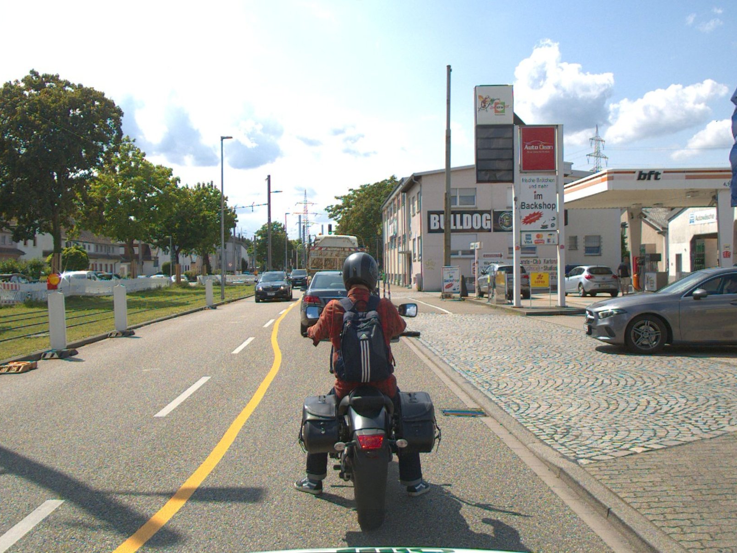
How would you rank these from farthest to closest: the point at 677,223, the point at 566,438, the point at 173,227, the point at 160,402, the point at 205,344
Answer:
the point at 173,227
the point at 677,223
the point at 205,344
the point at 160,402
the point at 566,438

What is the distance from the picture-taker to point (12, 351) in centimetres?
1458

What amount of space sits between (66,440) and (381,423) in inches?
147

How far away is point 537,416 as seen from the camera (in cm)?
783

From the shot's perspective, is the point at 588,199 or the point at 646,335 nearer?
the point at 646,335

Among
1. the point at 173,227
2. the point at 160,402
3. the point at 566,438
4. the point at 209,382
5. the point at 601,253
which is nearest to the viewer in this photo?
the point at 566,438

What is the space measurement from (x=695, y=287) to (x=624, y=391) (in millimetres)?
4543

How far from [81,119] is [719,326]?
34803 millimetres

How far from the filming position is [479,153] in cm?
2560

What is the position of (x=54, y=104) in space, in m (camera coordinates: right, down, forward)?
(-16.73, -8.74, 39.31)

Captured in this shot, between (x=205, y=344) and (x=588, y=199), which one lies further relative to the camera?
(x=588, y=199)

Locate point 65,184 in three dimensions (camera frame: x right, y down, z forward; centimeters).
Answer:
(-1683, -488, 4106)

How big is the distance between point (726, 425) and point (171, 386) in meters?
6.73

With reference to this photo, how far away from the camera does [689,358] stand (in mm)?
11757

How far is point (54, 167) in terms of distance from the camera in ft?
124

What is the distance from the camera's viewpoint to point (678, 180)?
94.6ft

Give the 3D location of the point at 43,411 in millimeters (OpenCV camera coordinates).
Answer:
(-3701, 1464, 8417)

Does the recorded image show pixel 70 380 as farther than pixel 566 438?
Yes

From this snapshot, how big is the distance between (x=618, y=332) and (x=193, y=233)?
6457cm

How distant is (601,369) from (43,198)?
3465 cm

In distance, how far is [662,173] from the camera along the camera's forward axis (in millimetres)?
28807

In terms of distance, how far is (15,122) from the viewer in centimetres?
3773

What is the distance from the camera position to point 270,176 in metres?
69.4
